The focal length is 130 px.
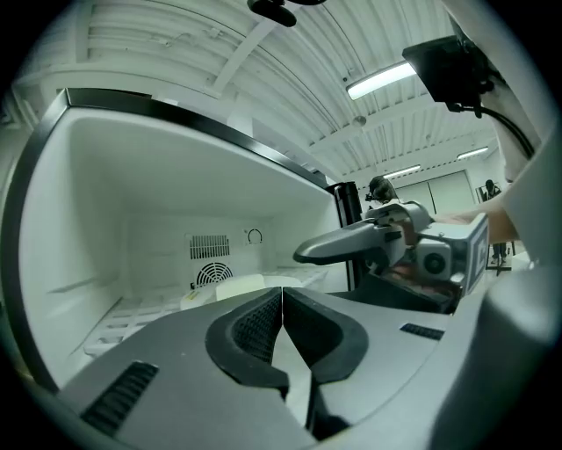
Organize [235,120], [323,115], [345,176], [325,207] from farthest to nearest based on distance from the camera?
1. [345,176]
2. [323,115]
3. [235,120]
4. [325,207]

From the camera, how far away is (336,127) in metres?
2.459

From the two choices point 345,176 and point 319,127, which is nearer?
point 319,127

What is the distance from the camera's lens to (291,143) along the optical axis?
2.543 m

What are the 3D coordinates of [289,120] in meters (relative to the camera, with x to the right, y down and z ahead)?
(0.149, -2.060, 2.267)

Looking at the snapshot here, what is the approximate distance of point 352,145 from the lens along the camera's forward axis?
120.92 inches

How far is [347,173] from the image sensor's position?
15.461 feet

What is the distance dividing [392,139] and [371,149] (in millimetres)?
693

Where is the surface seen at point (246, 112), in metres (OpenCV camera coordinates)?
(-0.536, -1.679, 1.612)

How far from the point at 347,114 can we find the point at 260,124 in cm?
179.7

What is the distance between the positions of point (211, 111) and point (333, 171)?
145.85 inches

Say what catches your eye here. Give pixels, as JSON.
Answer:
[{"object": "wire shelf", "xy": [133, 321]}, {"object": "cream plate", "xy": [230, 287]}]

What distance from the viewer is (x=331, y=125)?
2419 millimetres

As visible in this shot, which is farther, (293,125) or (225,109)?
(293,125)

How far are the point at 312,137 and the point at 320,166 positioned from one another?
0.947m

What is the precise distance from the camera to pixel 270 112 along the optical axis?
6.599 feet

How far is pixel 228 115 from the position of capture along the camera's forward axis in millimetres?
1630

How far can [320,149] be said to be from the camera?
2.949 m
